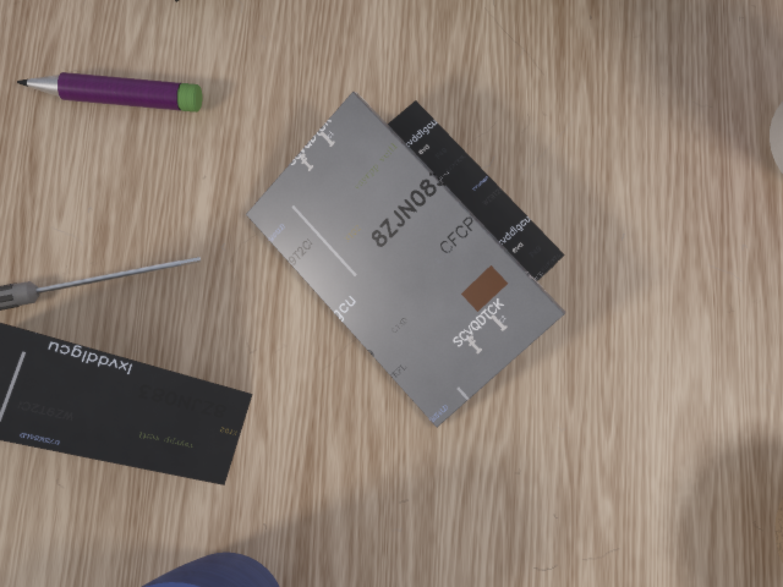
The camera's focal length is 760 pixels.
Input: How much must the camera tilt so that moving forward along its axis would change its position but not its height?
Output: 80 degrees
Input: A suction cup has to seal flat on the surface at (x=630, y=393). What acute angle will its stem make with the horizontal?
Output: 90 degrees
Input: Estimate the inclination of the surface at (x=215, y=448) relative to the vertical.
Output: 54 degrees
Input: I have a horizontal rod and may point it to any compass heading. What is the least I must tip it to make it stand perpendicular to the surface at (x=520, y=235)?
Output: 90 degrees
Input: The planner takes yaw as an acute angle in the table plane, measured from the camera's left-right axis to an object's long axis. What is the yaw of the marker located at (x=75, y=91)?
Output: 5 degrees
